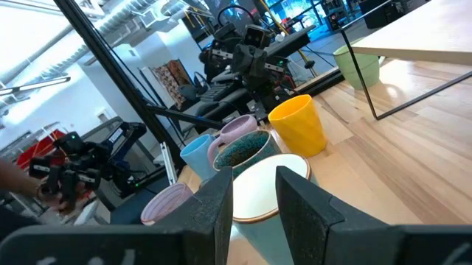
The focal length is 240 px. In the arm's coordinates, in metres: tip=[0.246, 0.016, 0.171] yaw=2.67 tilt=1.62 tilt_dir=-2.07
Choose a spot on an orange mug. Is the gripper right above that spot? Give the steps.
Orange mug: at (293, 118)
Spot straight below the gripper: below the image
Offset right in the image: about 0.058 m
Offset up in the image: about 0.314 m
Image right, in the arm's axes = (cos(yaw), sin(yaw)) = (cos(2.67), sin(2.67)) = (-0.891, 0.454)
Image up, in the arm's axes = (-sin(yaw), cos(yaw)) = (-0.454, -0.891)
Move = offset right * image right + offset up * image up = 0.058 * (-0.891, 0.454) + 0.314 * (-0.454, -0.891) = (-0.194, -0.253) m
New position = tip + move = (0.246, 0.016) + (-0.194, -0.253) = (0.052, -0.237) m
Distance to move = sqrt((-0.194)^2 + (-0.253)^2) = 0.319 m
Lined up (within 0.02 m)? 0.319 >= 0.02, so no
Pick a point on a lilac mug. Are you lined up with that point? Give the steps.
Lilac mug: at (243, 124)
Spot straight below the gripper: below the image
Offset right in the image: about -0.031 m
Offset up in the image: about 0.380 m
Image right, in the arm's axes = (cos(yaw), sin(yaw)) = (cos(2.67), sin(2.67)) = (-0.891, 0.454)
Image up, in the arm's axes = (-sin(yaw), cos(yaw)) = (-0.454, -0.891)
Move = offset right * image right + offset up * image up = -0.031 * (-0.891, 0.454) + 0.380 * (-0.454, -0.891) = (-0.145, -0.353) m
New position = tip + move = (0.246, 0.016) + (-0.145, -0.353) = (0.101, -0.337) m
Distance to move = sqrt((-0.145)^2 + (-0.353)^2) = 0.382 m
Lined up (within 0.02 m)? 0.382 >= 0.02, so no
